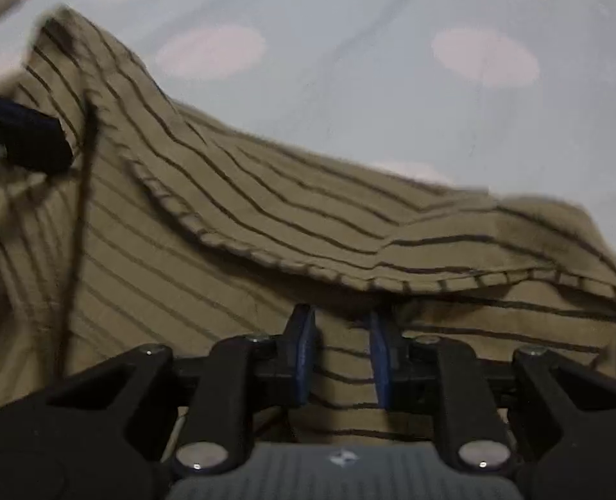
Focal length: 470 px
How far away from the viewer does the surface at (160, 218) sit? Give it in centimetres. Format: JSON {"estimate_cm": 16.5}
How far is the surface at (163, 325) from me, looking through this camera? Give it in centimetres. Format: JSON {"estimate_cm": 14.7}
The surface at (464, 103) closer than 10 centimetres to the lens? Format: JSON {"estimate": false}
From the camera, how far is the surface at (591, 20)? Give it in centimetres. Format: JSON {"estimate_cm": 28.4}
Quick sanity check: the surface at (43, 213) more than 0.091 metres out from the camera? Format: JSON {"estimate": true}
